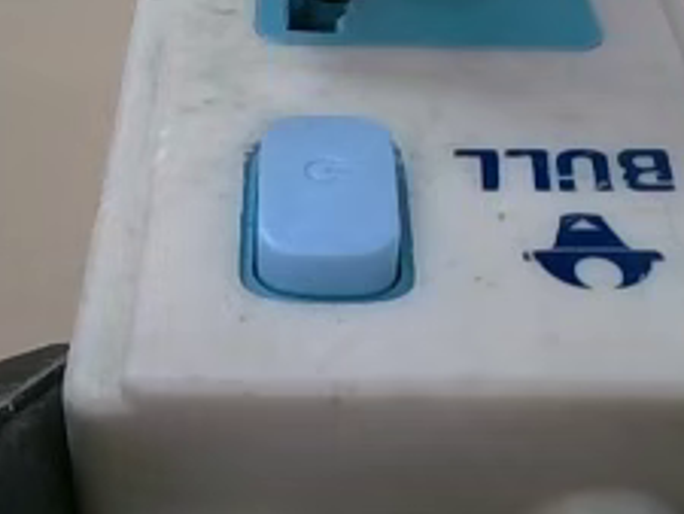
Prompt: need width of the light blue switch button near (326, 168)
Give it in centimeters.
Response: 1.0 centimeters

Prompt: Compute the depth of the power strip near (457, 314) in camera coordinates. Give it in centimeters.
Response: 8.3 centimeters

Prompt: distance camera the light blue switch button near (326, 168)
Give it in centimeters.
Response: 8.8 centimeters

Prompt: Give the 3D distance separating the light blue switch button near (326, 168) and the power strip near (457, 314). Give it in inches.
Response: 0.6 inches

